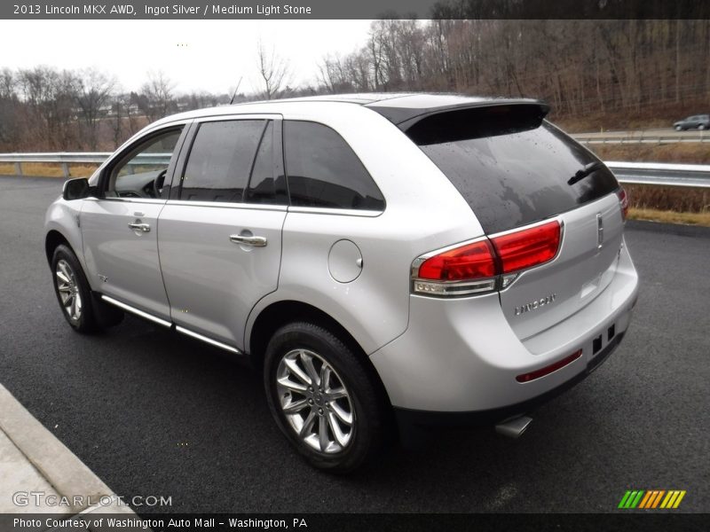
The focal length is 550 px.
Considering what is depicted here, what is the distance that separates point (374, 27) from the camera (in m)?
39.7

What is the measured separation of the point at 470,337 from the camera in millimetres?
2123

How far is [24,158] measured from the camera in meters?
19.9

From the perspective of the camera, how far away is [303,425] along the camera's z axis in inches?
110

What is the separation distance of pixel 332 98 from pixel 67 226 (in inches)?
107

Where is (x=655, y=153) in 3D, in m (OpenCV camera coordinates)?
(12.75, -4.76, 23.23)

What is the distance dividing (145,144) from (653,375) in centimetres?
376

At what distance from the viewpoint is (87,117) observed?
31.2m

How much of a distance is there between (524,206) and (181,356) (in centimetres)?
294

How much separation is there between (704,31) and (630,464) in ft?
225

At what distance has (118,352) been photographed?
4.30 m

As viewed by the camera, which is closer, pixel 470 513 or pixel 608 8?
pixel 470 513

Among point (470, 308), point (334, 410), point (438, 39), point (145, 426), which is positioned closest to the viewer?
point (470, 308)

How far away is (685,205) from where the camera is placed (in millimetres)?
8734

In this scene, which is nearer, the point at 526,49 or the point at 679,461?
the point at 679,461

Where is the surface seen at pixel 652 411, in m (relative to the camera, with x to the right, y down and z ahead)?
(1.66, 0.81, 3.05)

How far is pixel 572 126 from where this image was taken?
173 ft

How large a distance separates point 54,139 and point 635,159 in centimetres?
2822

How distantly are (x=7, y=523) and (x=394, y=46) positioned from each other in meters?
43.1

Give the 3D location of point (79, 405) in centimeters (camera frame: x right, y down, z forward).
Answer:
(-177, 90, 352)

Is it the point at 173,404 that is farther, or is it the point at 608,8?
the point at 608,8

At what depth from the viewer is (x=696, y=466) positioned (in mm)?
2594

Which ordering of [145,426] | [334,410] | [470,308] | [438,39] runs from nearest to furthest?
[470,308] < [334,410] < [145,426] < [438,39]
